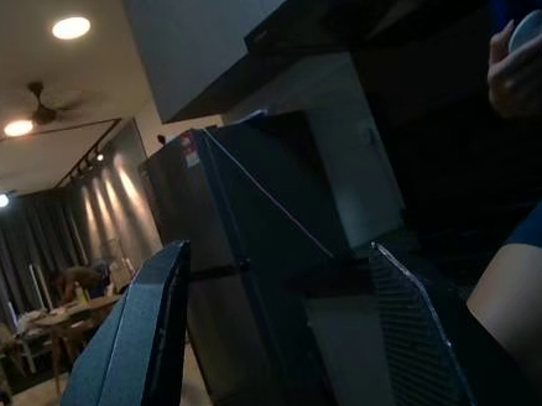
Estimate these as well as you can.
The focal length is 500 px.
| lens-to-surface at column 135, row 385 distance | 6.9 cm |
| estimated depth of the surface at column 152, row 380 | 7.0 cm |
| the surface at column 495, row 57 camera range | 76.2 cm |
